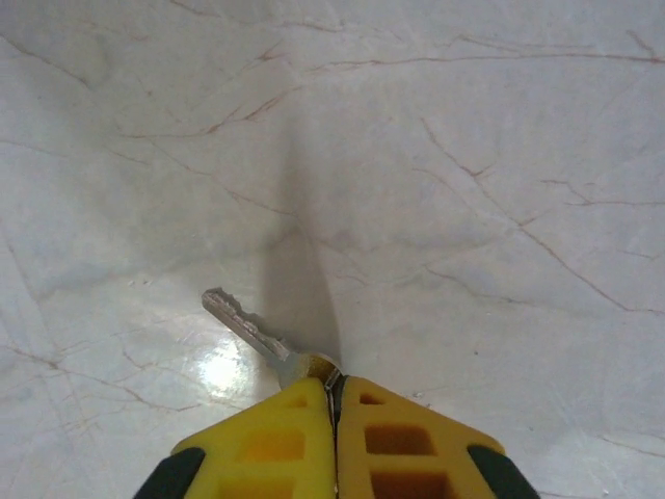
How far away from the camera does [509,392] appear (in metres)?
0.095

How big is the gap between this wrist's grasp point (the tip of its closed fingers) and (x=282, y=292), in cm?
2.8

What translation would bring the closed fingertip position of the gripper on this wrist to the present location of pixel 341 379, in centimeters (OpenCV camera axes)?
(0.1, -0.7, -0.5)

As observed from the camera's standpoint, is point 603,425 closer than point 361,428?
No

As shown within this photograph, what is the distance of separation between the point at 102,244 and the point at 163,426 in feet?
0.157

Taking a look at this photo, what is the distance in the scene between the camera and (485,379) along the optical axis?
0.310 ft

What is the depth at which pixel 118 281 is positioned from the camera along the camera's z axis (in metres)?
0.095

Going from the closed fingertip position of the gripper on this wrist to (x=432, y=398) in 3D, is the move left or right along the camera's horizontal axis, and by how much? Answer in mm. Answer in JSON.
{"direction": "right", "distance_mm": 23}

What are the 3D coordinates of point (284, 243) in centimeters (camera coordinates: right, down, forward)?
(-1.0, -0.2, 9.1)

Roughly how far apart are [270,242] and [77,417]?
0.226 ft

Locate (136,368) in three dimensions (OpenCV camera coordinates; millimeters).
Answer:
(-47, 29, 99)

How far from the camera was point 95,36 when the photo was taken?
0.277ft

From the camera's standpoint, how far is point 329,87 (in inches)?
3.30

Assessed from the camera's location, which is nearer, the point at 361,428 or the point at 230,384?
the point at 361,428

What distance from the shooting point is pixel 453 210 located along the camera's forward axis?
0.087 metres

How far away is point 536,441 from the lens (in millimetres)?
97

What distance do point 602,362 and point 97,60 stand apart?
0.424ft

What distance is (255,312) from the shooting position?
3.72 inches

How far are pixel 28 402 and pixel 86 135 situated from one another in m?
0.070

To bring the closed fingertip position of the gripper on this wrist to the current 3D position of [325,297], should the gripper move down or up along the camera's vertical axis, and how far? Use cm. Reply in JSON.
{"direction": "up", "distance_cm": 2.4}

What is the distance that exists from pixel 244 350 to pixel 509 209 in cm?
6.8

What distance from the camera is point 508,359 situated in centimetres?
9.3

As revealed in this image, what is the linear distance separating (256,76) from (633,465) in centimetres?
12.4

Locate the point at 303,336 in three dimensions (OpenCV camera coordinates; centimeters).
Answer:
(-0.6, 2.0, 9.5)
